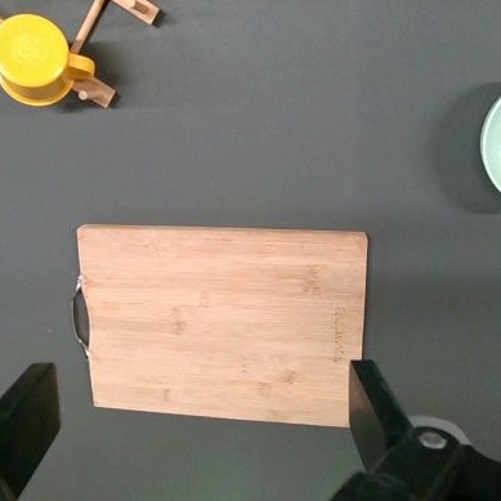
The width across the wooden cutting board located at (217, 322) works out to 32.4 centimeters.
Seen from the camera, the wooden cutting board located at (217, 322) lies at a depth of 58.2 centimeters.
